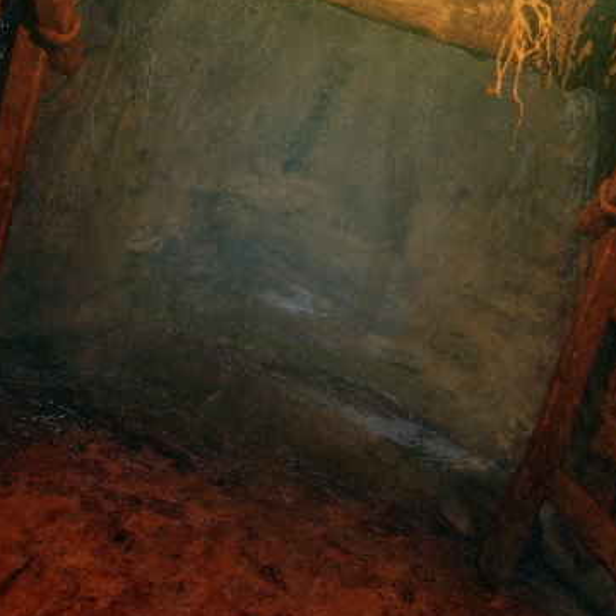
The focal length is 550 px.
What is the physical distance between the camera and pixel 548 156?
6203 mm

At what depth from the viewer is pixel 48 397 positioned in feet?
16.6

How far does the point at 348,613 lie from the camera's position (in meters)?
3.40

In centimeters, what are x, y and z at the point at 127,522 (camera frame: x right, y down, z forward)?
(-112, 132, 349)

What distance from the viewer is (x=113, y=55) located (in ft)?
18.9

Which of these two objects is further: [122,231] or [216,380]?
[122,231]

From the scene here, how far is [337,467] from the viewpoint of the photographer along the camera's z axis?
5429 millimetres

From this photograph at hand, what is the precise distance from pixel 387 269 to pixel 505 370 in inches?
260

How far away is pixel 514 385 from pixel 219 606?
165 inches

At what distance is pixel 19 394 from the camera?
195 inches

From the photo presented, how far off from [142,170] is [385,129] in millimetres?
6008

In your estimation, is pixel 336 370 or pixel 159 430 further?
pixel 336 370

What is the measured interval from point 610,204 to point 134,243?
6.86m

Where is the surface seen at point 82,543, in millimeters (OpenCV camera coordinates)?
(-1276, 1326, 3194)

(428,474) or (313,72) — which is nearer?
(428,474)

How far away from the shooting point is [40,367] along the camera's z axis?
221 inches

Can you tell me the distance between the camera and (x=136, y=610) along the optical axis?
292 cm

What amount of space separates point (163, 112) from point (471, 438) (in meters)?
6.45

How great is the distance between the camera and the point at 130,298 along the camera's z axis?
8679 mm

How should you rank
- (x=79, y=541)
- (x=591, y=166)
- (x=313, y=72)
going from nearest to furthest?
1. (x=79, y=541)
2. (x=591, y=166)
3. (x=313, y=72)

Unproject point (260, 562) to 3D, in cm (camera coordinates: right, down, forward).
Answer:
(-31, 165, 367)

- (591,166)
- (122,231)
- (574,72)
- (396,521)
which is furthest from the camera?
(122,231)

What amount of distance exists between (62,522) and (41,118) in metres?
3.75
